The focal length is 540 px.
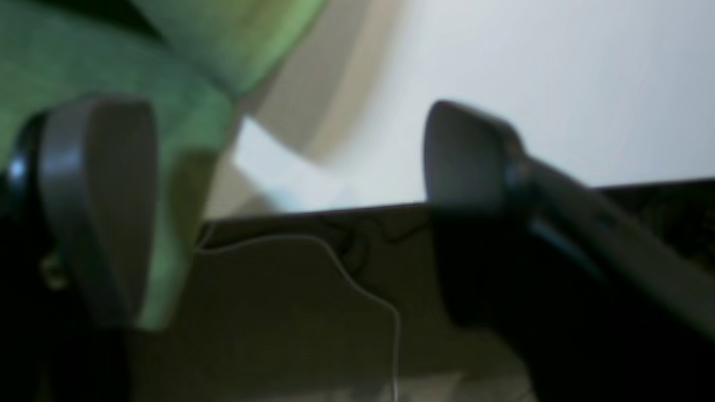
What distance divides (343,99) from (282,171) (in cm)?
2.4

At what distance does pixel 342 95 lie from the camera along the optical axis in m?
0.139

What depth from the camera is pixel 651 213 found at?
100.0 cm

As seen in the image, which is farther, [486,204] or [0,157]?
[0,157]

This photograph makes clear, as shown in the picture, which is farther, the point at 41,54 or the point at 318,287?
the point at 318,287

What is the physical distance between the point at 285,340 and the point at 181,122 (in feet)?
2.902

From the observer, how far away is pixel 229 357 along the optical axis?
0.936 meters

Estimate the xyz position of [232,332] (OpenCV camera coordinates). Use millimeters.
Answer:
(-220, 231, 930)

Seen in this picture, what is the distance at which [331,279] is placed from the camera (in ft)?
3.197

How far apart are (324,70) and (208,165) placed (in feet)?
0.125

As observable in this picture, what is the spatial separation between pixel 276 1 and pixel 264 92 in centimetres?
2.5

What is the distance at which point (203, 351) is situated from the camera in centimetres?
91.8

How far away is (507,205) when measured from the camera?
79mm

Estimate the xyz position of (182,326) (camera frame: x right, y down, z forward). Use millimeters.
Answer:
(-300, 214, 899)

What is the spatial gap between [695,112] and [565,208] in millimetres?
128

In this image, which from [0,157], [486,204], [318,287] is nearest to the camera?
[486,204]

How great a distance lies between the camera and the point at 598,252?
0.070m

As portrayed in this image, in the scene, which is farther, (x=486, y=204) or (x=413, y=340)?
(x=413, y=340)

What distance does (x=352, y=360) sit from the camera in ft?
3.333

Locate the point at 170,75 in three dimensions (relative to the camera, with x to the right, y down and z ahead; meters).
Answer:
(-0.046, -0.031, 0.126)

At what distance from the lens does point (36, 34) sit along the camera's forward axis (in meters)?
0.116

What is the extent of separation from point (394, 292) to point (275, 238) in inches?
9.97

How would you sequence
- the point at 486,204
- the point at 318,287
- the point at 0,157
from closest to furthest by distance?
the point at 486,204 < the point at 0,157 < the point at 318,287
